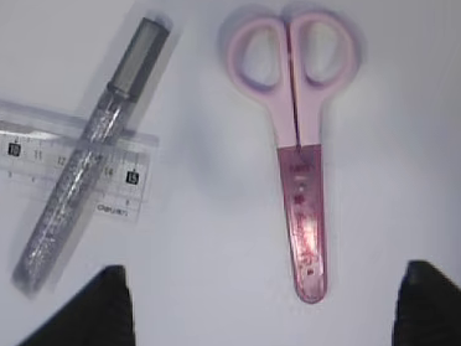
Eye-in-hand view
jaw tip to the pink scissors located at (295, 133) distance: 0.14 meters
sideways alignment to the silver glue pen located at (88, 158): left 0.07 meters
camera-to-silver glue pen located at (88, 158) distance: 0.25 meters
